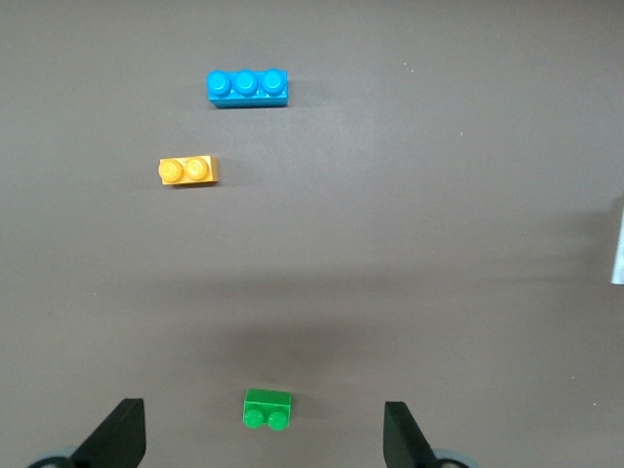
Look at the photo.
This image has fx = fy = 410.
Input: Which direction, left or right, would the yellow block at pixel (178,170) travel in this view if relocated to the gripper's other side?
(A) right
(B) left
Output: (A)
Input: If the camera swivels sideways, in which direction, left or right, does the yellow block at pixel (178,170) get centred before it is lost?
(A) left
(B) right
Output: (A)
